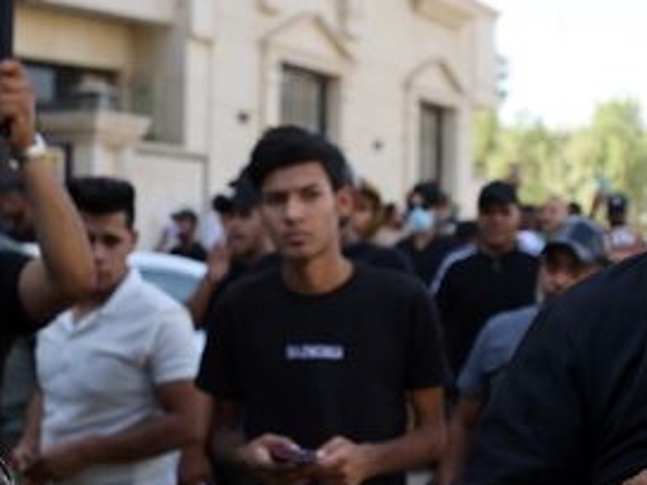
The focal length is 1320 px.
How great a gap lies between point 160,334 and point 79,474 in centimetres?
54

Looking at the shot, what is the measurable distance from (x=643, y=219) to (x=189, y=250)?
54133 millimetres

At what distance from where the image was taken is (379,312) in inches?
160

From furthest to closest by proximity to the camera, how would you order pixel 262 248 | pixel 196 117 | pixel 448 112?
pixel 448 112, pixel 196 117, pixel 262 248

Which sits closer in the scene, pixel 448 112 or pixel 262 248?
pixel 262 248

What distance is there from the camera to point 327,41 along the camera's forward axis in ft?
71.3

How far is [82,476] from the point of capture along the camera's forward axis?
4.36m

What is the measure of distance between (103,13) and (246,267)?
1155 cm

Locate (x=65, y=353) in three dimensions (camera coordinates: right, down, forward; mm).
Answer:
(-875, 378, 4659)

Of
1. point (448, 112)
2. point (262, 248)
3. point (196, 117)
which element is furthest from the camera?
point (448, 112)

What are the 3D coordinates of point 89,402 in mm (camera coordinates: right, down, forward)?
(-781, 541, 4576)

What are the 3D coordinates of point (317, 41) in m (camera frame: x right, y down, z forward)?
(-0.07, -3.24, 21.43)

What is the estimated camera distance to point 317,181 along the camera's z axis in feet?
13.2

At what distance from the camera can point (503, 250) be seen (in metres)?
8.31

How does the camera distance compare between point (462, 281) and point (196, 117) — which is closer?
point (462, 281)

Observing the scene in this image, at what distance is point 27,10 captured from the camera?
17.6 m

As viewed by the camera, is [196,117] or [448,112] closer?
[196,117]

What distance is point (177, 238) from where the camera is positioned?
51.2 ft

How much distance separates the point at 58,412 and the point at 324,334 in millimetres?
1114

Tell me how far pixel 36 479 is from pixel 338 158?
1420 millimetres

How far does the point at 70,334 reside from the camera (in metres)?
4.70

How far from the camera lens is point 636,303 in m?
1.68

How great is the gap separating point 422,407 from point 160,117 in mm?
15099
